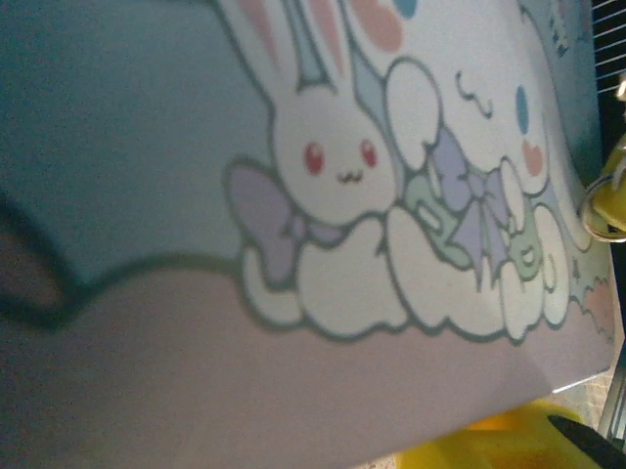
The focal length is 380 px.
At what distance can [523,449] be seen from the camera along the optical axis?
5.6 centimetres

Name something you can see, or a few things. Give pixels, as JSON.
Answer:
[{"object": "padlock", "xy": [602, 200]}]

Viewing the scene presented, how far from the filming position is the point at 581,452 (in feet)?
0.17
